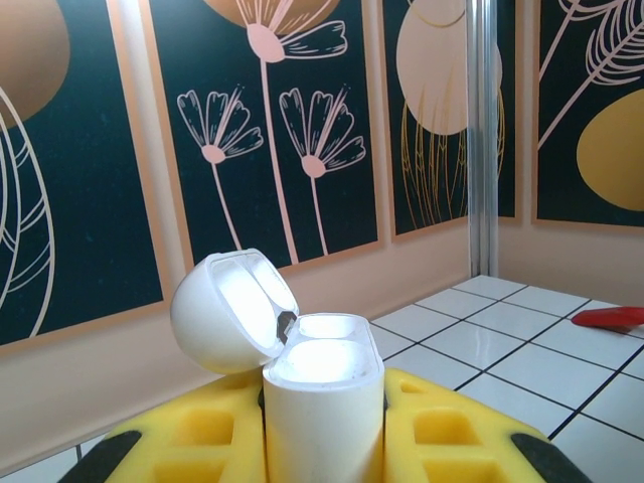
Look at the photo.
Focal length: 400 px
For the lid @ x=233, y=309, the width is 25 millimetres.
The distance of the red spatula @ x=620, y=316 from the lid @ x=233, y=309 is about 604 millimetres.
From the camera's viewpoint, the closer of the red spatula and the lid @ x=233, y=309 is the lid.
